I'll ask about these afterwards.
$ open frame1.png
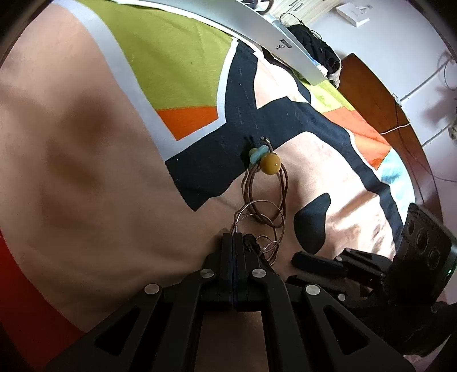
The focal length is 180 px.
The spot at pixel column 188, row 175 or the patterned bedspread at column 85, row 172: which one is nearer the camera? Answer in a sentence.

Of the spot at pixel column 188, row 175 and the patterned bedspread at column 85, row 172, the one in front from the camera's view is the patterned bedspread at column 85, row 172.

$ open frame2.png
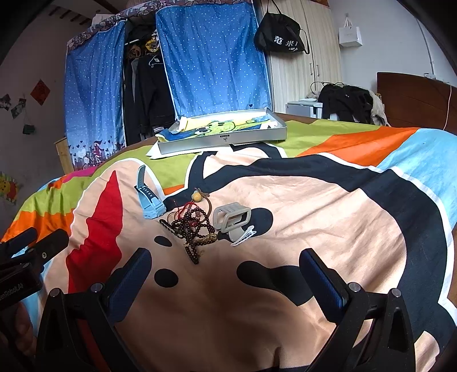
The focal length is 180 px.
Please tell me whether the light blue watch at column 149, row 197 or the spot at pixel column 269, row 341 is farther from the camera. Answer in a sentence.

Of the light blue watch at column 149, row 197 and the spot at pixel column 269, row 341, the one farther from the camera is the light blue watch at column 149, row 197.

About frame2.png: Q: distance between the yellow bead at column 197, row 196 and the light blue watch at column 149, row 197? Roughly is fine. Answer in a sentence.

Going straight from the yellow bead at column 197, row 196 to the light blue watch at column 149, row 197 covers 10 cm.

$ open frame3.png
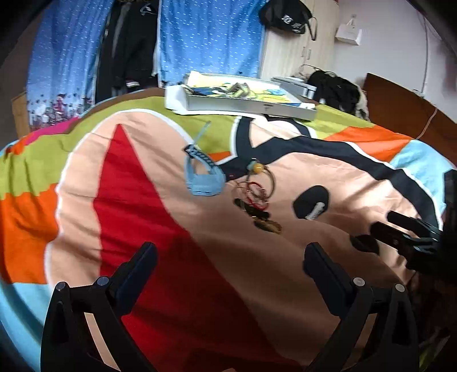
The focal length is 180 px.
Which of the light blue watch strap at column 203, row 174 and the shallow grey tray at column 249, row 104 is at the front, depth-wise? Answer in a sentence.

Looking at the light blue watch strap at column 203, row 174 and the shallow grey tray at column 249, row 104, what sits nearer the lens is the light blue watch strap.

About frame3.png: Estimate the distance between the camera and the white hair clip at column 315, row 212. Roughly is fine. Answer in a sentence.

Seen from the camera, the white hair clip at column 315, row 212 lies at a depth of 27 cm.

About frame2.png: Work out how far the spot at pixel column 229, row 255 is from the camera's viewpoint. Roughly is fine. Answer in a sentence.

The estimated depth of the spot at pixel column 229, row 255 from the camera is 21 cm.

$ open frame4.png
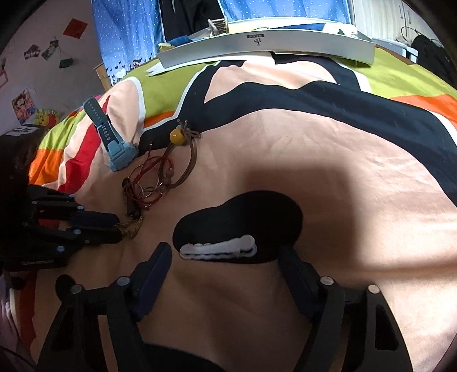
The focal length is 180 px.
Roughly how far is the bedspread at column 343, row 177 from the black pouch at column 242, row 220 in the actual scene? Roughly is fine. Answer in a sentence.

Taking depth into account, the bedspread at column 343, row 177 and the black pouch at column 242, row 220 are 8 cm apart.

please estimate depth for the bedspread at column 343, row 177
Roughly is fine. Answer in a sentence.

The image puts the bedspread at column 343, row 177 at a depth of 11 cm.

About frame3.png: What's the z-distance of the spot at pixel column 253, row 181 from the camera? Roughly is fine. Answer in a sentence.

Relative to the camera, the spot at pixel column 253, row 181 sits at a depth of 30 cm.

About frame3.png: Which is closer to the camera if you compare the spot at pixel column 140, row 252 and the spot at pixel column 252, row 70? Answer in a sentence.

Of the spot at pixel column 140, row 252 and the spot at pixel column 252, row 70, nearest the camera position is the spot at pixel column 140, row 252.

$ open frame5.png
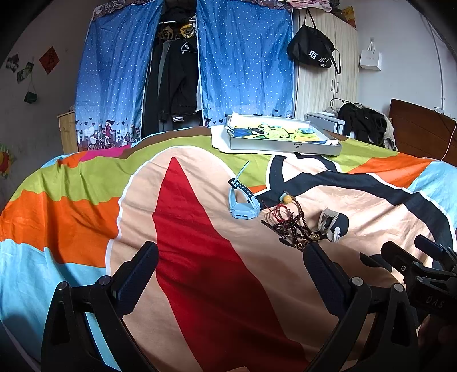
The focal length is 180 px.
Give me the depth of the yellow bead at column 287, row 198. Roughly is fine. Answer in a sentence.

The depth at the yellow bead at column 287, row 198 is 35 cm.

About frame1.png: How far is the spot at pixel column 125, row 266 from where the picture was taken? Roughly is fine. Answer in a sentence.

The camera is separated from the spot at pixel column 125, row 266 by 6 cm.

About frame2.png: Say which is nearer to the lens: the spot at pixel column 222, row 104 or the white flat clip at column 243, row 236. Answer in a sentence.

Checking the spot at pixel column 222, row 104 against the white flat clip at column 243, row 236, the one with less depth is the white flat clip at column 243, row 236.

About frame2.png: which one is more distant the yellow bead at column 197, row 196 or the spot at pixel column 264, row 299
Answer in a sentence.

Seen from the camera, of the yellow bead at column 197, row 196 and the spot at pixel column 264, row 299 the further one is the yellow bead at column 197, row 196.

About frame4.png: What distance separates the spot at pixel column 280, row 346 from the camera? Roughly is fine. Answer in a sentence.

Along the camera's viewing axis, the spot at pixel column 280, row 346 is 6 cm out.

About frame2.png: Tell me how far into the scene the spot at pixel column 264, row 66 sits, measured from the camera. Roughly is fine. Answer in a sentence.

The spot at pixel column 264, row 66 has a depth from the camera of 93 cm.

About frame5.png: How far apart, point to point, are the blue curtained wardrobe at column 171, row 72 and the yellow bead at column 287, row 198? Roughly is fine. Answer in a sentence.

Going straight from the blue curtained wardrobe at column 171, row 72 to the yellow bead at column 287, row 198 covers 107 cm.

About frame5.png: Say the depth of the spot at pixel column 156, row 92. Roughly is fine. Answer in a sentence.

The distance from the camera to the spot at pixel column 156, row 92 comes out to 93 cm.

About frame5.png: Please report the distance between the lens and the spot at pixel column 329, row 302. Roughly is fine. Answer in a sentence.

The distance from the camera to the spot at pixel column 329, row 302 comes out to 7 cm.

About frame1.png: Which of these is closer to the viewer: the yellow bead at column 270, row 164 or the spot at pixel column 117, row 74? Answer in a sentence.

Comparing how far the yellow bead at column 270, row 164 and the spot at pixel column 117, row 74 are from the camera, the nearer is the spot at pixel column 117, row 74.

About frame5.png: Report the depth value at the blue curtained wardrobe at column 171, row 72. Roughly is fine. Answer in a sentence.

The z-distance from the camera to the blue curtained wardrobe at column 171, row 72 is 89 cm.

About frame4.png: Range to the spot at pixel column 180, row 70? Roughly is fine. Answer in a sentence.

Relative to the camera, the spot at pixel column 180, row 70 sits at a depth of 23 cm.

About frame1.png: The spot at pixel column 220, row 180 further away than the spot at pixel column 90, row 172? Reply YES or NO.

YES.

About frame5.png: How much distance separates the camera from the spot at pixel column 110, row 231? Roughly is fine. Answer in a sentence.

From the look of it, the spot at pixel column 110, row 231 is 26 cm from the camera.

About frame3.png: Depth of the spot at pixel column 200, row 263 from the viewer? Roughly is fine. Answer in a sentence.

From the lens, the spot at pixel column 200, row 263 is about 16 cm away.

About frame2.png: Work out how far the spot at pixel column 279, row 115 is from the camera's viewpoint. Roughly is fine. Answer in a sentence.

Looking through the camera, the spot at pixel column 279, row 115 is about 63 cm away.

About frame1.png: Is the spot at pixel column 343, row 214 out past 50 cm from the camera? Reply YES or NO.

NO.

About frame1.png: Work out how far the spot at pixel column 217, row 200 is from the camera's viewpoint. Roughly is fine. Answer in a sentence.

From the look of it, the spot at pixel column 217, row 200 is 12 cm from the camera.

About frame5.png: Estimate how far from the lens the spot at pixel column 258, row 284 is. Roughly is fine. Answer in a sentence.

The spot at pixel column 258, row 284 sits 18 cm from the camera.

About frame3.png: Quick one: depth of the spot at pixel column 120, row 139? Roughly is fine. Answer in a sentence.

Relative to the camera, the spot at pixel column 120, row 139 sits at a depth of 25 cm.

